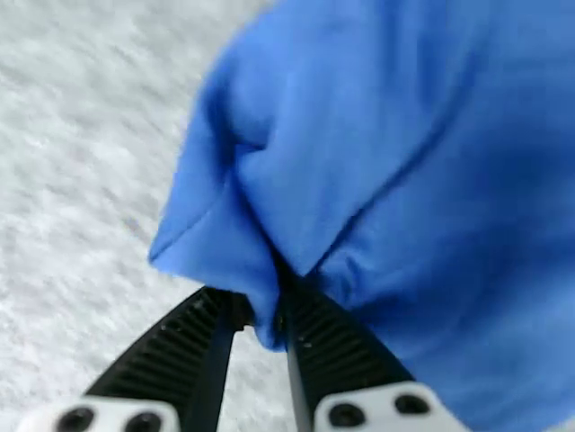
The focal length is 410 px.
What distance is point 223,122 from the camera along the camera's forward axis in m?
0.111

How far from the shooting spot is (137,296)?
0.492 ft

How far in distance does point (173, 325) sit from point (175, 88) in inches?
2.49

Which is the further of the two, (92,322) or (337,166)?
(92,322)

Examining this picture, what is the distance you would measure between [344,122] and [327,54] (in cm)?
1.8

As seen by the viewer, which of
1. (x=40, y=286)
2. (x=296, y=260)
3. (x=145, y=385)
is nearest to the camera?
(x=145, y=385)

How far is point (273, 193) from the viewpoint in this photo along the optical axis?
11.8 cm

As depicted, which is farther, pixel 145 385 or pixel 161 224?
pixel 161 224

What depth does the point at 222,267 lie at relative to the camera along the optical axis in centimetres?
11.4

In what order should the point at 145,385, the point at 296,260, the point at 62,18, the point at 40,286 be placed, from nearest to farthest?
the point at 145,385
the point at 62,18
the point at 296,260
the point at 40,286

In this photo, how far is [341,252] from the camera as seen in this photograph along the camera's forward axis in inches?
5.15

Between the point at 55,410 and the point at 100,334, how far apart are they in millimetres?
96

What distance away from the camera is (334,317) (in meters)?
0.106

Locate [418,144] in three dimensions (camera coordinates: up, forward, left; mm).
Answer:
(18, 112, -38)

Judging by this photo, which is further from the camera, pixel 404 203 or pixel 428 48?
pixel 404 203

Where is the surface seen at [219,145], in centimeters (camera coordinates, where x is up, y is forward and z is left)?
(1.8, 11.2, 1.6)

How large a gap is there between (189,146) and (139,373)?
5.8 cm

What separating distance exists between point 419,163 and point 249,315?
0.219 feet

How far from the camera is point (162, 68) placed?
11.1cm

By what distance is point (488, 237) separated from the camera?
0.126 metres

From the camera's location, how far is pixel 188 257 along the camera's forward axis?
0.373ft

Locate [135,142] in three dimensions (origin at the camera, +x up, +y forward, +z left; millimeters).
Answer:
(20, 121, 42)

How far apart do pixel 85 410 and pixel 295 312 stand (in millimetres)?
55
